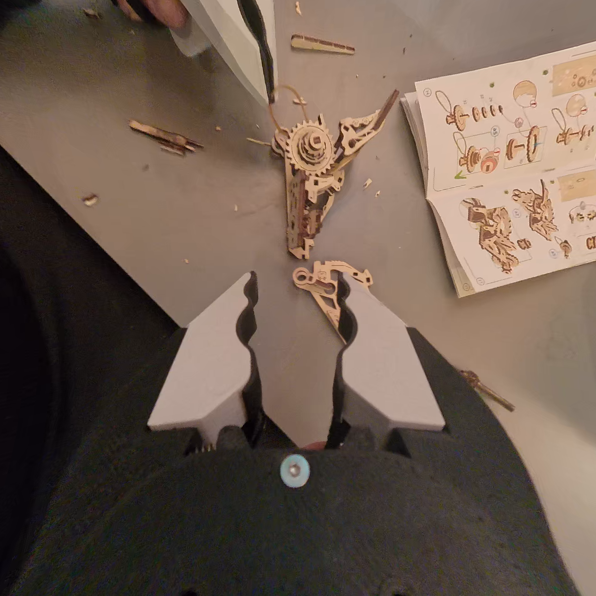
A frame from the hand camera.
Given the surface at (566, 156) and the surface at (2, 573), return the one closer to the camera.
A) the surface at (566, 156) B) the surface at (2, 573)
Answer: B)
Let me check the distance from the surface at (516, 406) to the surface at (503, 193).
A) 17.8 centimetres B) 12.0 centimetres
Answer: A)
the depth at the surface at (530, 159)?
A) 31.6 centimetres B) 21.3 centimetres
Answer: B)
